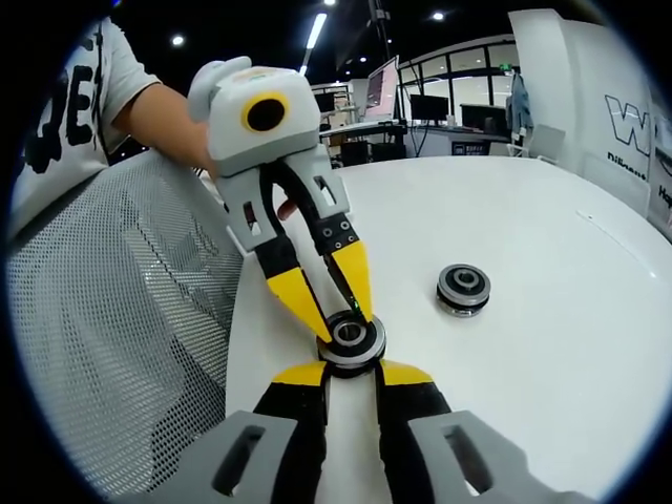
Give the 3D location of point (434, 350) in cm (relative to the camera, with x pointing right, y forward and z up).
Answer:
(5.7, 12.6, -5.9)

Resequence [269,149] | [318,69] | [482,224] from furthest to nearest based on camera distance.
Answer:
[318,69]
[482,224]
[269,149]

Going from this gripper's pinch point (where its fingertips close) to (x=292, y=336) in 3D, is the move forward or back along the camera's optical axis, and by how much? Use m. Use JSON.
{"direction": "forward", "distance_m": 0.026}

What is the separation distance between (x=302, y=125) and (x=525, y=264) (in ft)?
0.762

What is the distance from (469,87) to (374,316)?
4.064m

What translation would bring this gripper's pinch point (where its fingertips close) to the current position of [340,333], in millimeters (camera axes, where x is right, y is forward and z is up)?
(-6, 1, 17)

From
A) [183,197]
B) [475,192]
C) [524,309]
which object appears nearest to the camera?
[524,309]

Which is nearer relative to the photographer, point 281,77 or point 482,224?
point 281,77

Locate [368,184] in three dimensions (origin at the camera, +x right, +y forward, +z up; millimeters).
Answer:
(46, 421, 146)

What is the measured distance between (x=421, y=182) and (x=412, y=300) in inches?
12.45

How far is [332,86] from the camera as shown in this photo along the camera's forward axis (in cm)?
406.7

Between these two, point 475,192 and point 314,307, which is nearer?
point 314,307

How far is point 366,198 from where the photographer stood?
0.353 m

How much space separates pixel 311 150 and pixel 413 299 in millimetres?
132

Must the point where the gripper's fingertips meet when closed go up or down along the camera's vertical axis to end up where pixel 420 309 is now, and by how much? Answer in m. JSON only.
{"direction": "up", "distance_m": 0.024}

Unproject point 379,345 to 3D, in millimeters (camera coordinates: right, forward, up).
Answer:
(20, 118, -49)

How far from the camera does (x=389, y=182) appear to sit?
0.422m

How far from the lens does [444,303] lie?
0.148 m

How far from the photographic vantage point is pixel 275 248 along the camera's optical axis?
0.408 ft

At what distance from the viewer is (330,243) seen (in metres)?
0.132

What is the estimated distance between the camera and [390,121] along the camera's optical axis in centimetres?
59.0

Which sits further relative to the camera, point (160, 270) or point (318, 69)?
point (318, 69)

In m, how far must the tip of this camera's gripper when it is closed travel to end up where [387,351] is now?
0.025

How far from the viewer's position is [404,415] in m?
0.060

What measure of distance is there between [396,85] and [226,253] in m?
0.681

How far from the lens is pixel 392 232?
253 millimetres
